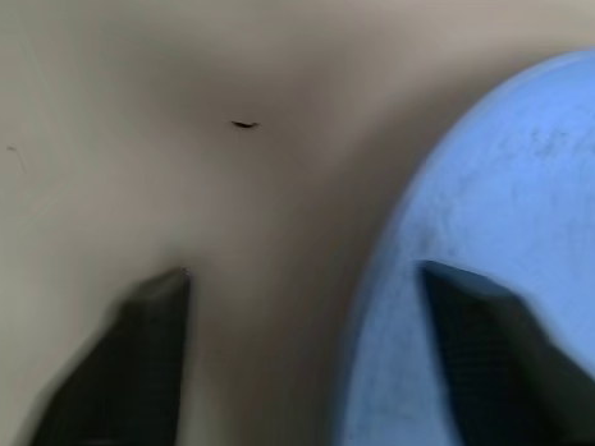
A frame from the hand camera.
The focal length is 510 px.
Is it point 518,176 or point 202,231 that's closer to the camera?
point 202,231
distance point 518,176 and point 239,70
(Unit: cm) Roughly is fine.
roughly 8cm
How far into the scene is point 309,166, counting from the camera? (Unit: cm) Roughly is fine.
roughly 12cm
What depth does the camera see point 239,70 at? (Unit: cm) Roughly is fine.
roughly 12cm
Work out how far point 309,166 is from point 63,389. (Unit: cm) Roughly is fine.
roughly 7cm
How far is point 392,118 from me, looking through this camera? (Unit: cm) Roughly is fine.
roughly 13cm
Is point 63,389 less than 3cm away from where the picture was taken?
no
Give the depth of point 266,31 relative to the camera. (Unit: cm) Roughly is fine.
roughly 12cm
